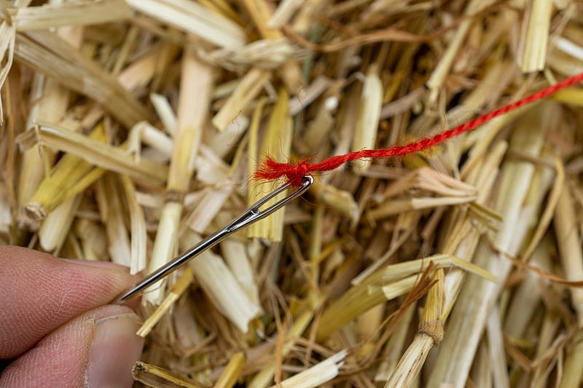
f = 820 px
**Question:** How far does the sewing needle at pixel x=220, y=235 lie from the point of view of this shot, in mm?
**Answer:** I'd say 112 mm.

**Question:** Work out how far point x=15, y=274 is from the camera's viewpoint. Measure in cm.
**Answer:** Close to 11.0 cm.

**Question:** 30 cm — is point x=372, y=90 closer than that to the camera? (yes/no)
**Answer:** Yes

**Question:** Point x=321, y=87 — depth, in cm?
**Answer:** Maybe 14.9 cm.

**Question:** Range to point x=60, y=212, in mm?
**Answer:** It's 130 mm away.

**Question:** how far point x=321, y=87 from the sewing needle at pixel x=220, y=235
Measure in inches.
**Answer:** approx 1.9 in

